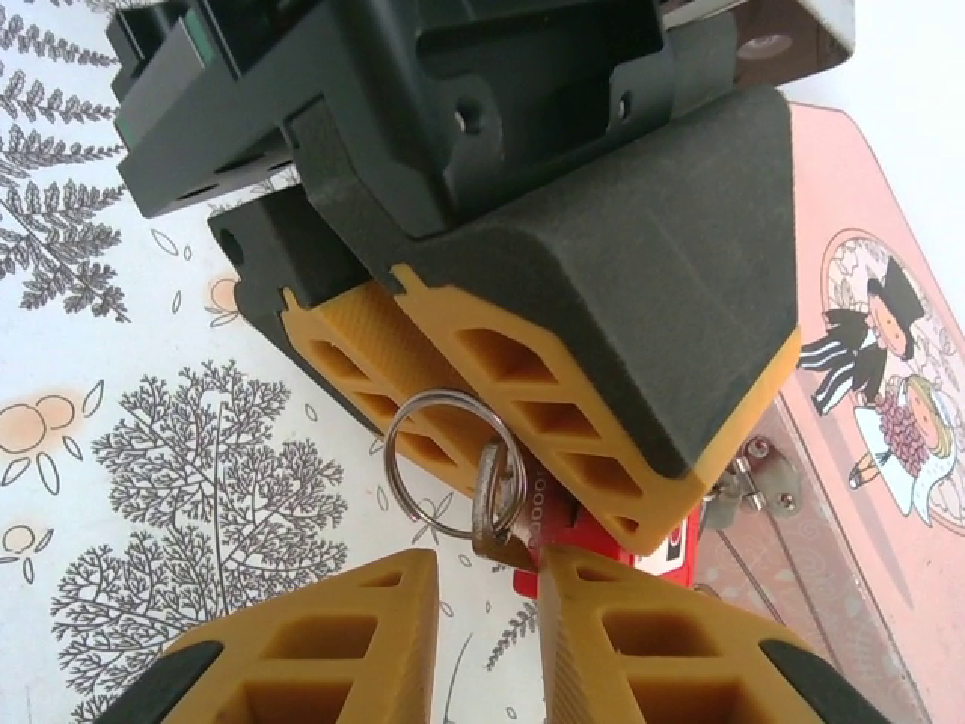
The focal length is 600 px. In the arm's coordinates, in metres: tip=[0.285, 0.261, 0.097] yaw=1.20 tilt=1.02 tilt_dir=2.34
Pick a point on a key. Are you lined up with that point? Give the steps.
Key: at (495, 510)
Going straight down, the gripper lands at: (487, 577)
Offset right in the picture ≈ 0.000 m
Offset up in the picture ≈ 0.009 m
Picture right, in the arm's axes = (cos(yaw), sin(yaw)) = (cos(1.20), sin(1.20)) = (0.362, 0.932)
Picture up, in the arm's axes = (-sin(yaw), cos(yaw)) = (-0.932, 0.362)
Move = offset right * picture right + offset up * picture up = 0.000 * (0.362, 0.932) + 0.009 * (-0.932, 0.362) = (-0.008, 0.003) m
New position = tip + move = (0.285, 0.261) + (-0.008, 0.003) = (0.277, 0.264) m
Length of the move = sqrt((-0.008)^2 + 0.003^2) = 0.009 m
Lined up (within 0.02 m)? 0.009 < 0.02, so yes
